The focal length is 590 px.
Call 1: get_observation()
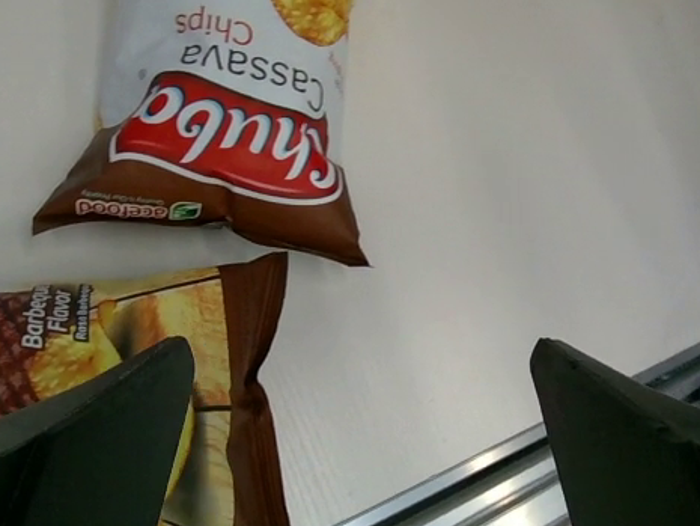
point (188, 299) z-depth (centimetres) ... 28.0
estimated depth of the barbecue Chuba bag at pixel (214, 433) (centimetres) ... 25.8
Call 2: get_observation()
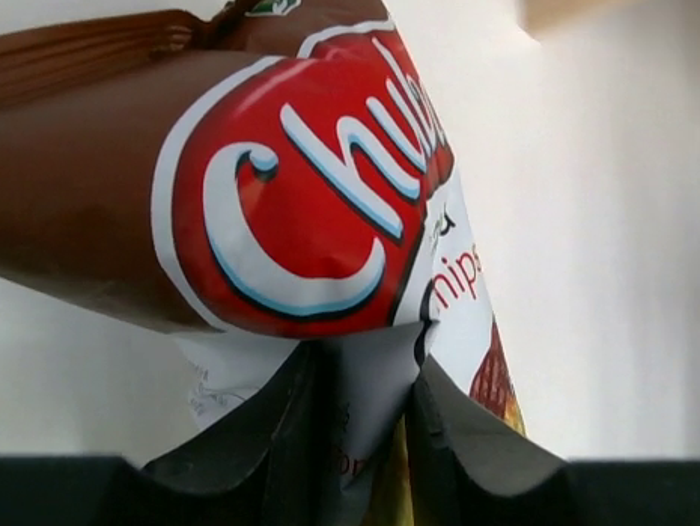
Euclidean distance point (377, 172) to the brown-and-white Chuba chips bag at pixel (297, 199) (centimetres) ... 2.1
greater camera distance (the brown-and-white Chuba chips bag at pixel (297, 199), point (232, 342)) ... point (232, 342)
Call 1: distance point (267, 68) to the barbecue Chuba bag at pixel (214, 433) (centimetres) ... 18.8
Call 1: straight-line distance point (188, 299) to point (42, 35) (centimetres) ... 20.4
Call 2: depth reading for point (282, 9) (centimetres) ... 14.7
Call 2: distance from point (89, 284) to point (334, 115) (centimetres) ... 5.9
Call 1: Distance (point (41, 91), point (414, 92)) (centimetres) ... 24.8
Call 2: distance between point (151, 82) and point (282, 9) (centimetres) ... 4.4
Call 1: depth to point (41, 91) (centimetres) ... 35.0
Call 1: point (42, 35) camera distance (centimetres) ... 36.0
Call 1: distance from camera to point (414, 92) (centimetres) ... 44.2
